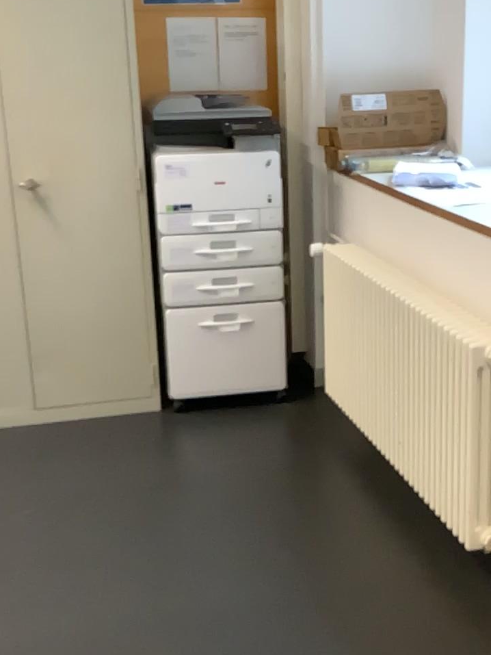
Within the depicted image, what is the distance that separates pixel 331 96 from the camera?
4.53m

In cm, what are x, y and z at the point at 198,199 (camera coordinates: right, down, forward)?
(-18, -50, 433)

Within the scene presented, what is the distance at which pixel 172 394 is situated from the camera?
177 inches

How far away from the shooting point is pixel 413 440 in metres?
3.36

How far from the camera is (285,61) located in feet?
15.3

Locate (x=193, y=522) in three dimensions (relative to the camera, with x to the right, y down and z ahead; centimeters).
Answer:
(-17, 62, 351)

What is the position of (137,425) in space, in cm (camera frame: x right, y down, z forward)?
(-43, 39, 442)

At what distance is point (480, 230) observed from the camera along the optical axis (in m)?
3.18

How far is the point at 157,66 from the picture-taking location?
4.68m

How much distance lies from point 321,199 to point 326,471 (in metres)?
1.28

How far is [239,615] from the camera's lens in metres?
2.93

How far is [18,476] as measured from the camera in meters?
3.95

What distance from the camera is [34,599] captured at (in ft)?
10.0
